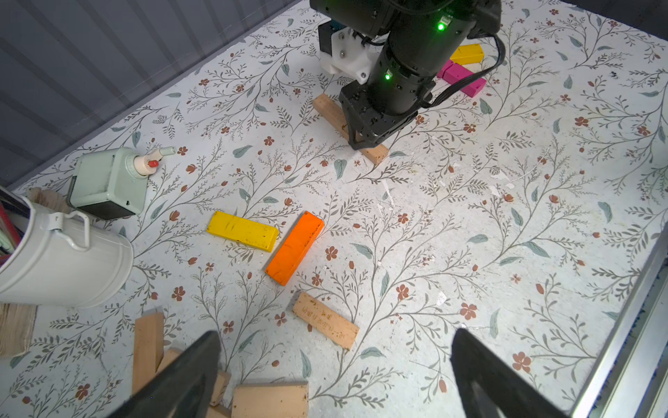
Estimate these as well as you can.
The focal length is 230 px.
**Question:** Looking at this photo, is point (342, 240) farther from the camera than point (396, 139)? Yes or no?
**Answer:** no

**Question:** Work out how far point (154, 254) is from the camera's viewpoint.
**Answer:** 12.3 in

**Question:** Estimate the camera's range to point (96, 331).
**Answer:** 11.1 in

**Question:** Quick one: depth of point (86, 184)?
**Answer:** 11.7 in

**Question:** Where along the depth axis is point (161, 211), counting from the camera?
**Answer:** 13.3 in

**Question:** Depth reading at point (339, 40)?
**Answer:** 9.7 in

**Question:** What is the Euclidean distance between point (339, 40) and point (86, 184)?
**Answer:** 13.8 in

